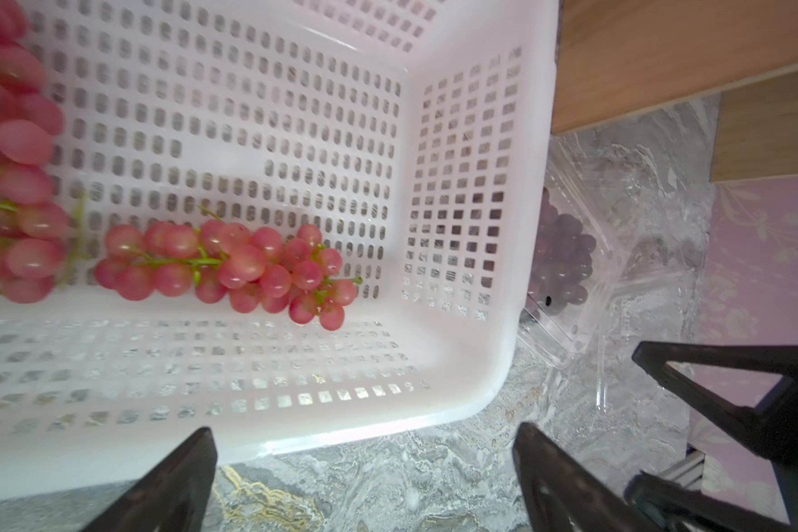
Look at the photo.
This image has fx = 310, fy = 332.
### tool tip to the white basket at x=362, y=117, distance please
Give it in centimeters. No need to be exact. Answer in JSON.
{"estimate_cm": 22}

